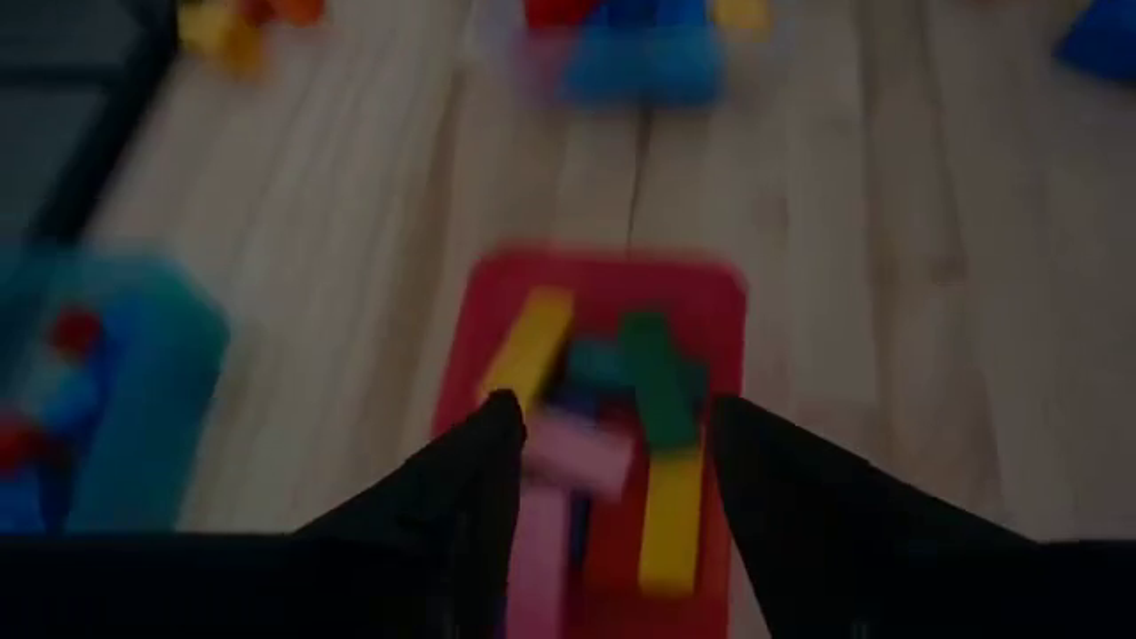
### Does the yellow block @ (668, 552) measure wider than 5.8 centimetres across?
Options: No | Yes
No

### Tell me the actual length of the yellow block @ (668, 552).
Options: 13 centimetres | 6 centimetres
6 centimetres

